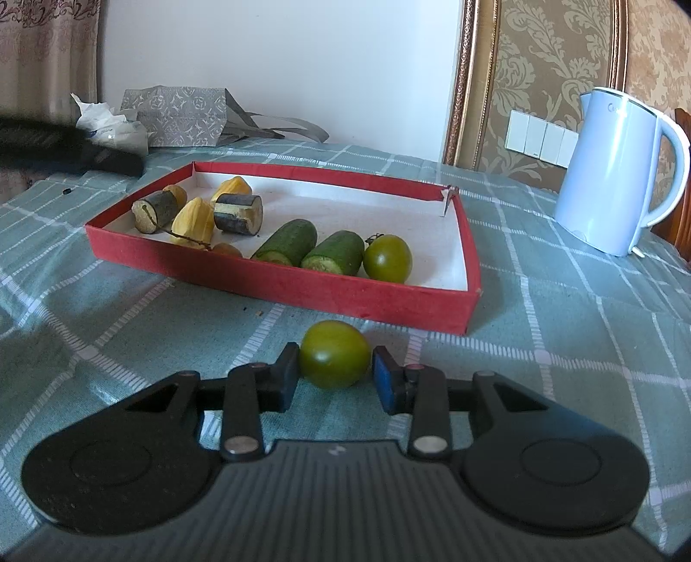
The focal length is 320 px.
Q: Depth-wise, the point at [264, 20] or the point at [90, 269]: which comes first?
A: The point at [90, 269]
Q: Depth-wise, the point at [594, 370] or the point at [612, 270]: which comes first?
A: The point at [594, 370]
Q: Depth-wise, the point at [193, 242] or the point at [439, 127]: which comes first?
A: The point at [193, 242]
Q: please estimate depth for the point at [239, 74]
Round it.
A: About 29 inches
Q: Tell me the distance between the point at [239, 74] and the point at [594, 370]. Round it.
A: About 38 inches
